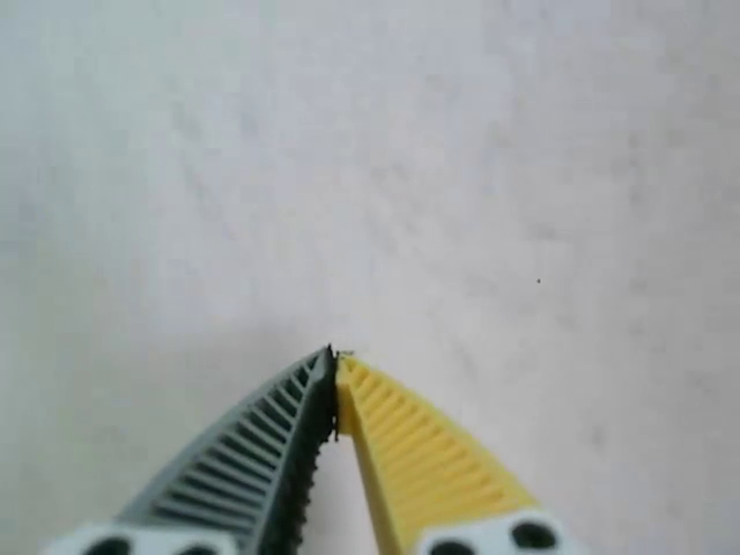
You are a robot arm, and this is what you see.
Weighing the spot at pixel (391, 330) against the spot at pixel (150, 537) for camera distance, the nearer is the spot at pixel (150, 537).
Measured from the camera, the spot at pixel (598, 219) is 15 cm away.
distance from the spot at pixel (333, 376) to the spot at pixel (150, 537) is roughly 6 cm
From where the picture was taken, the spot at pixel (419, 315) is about 15 cm away.
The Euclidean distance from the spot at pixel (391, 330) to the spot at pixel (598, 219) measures 7 cm.
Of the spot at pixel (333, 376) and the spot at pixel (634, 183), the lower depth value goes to the spot at pixel (333, 376).
